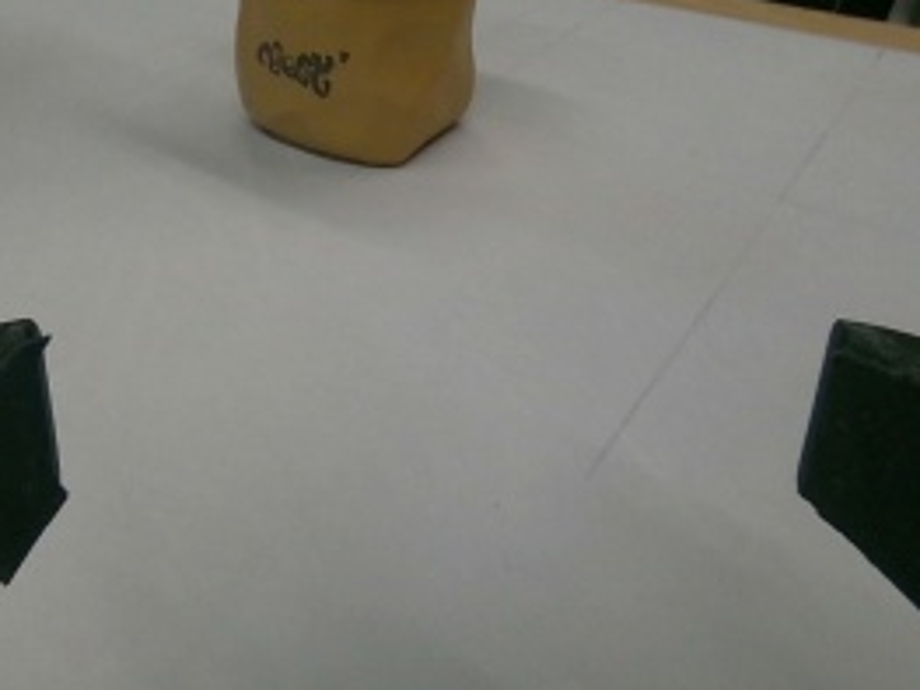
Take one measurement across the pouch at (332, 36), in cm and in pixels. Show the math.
Actual size ≈ 7.9 cm
Endpoints: (236, 36), (470, 36)
Size in the image = 470 - 236 = 234 px
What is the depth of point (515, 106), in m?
0.292
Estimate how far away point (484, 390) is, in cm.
17.9
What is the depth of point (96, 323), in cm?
20.2
